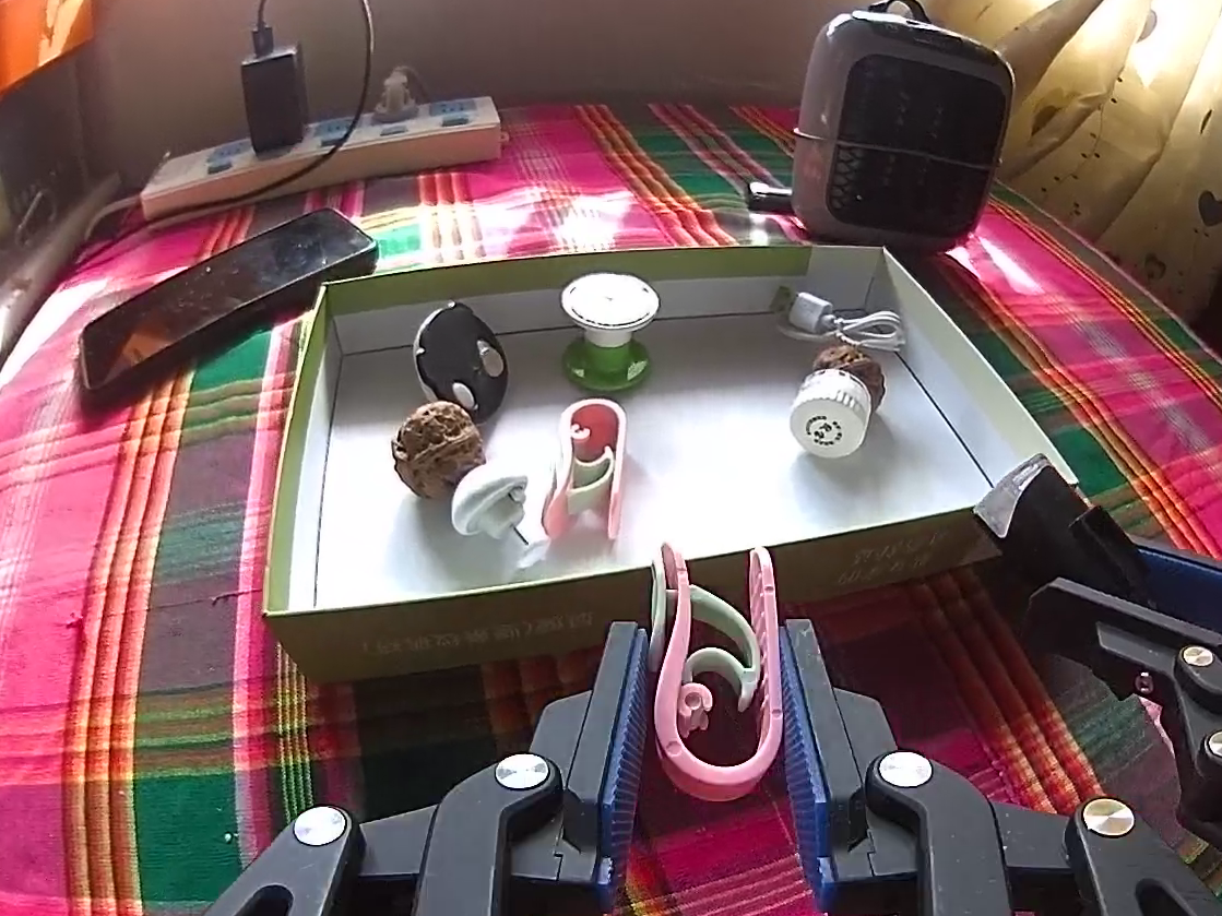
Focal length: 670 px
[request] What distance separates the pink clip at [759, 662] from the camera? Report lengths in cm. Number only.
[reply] 12.6
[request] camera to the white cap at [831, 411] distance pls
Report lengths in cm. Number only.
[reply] 22.6
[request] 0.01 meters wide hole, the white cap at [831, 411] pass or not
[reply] No.
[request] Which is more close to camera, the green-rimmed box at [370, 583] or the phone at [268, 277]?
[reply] green-rimmed box
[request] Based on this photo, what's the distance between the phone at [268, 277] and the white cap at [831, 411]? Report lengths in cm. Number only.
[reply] 26.2
